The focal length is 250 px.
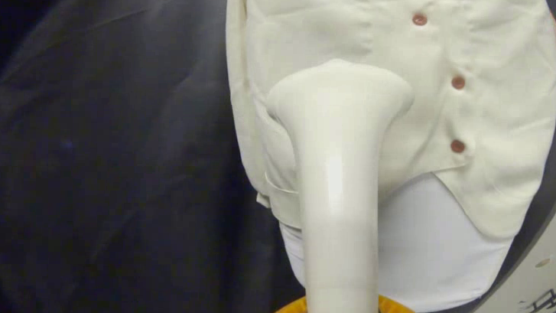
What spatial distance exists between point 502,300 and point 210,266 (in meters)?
0.665

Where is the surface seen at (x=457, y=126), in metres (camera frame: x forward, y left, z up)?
(0.202, -0.173, 0.042)

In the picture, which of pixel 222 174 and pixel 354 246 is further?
pixel 222 174

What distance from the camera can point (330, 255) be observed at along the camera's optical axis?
9.3cm

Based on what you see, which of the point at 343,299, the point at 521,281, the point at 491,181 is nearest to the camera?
the point at 343,299

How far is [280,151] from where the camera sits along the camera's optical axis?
0.968 feet

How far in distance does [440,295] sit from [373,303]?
0.989 feet

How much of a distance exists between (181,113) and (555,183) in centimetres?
58.4

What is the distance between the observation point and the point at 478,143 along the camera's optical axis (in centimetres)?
19.7

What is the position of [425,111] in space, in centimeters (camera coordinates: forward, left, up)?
(21.3, -14.0, 5.7)

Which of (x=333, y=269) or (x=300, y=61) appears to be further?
(x=300, y=61)

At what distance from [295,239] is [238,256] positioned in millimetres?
239

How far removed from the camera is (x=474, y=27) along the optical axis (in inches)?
6.38

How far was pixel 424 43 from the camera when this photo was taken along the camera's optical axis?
0.191 metres

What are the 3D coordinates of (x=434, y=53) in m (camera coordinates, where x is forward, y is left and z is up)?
(0.189, -0.138, 0.123)

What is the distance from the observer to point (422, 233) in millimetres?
254

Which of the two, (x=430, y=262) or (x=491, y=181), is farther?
(x=430, y=262)

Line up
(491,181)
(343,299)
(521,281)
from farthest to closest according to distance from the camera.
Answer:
1. (521,281)
2. (491,181)
3. (343,299)

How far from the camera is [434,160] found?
226mm

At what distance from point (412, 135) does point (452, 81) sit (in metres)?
0.078

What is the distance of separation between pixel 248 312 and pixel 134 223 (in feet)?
1.184

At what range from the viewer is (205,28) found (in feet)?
1.324

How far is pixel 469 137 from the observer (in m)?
0.198
